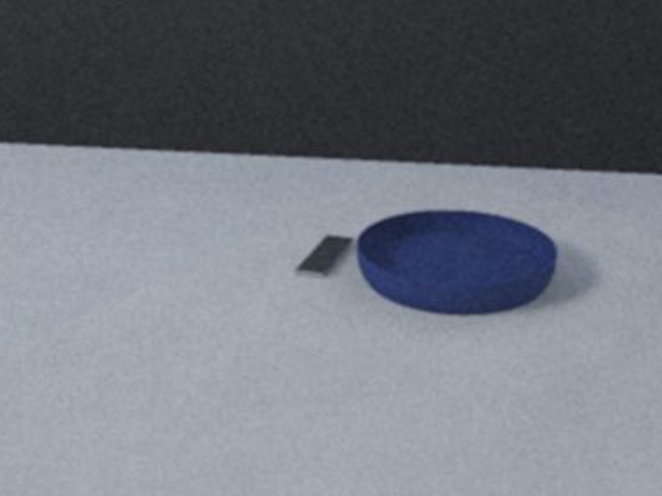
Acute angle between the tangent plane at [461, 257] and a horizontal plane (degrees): 0
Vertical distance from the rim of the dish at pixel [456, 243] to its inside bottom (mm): 16
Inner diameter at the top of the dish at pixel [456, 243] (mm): 123
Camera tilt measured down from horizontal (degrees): 22
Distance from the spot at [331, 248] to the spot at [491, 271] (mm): 108
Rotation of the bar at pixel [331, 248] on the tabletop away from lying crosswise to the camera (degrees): 71
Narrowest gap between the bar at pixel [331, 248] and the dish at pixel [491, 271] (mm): 16
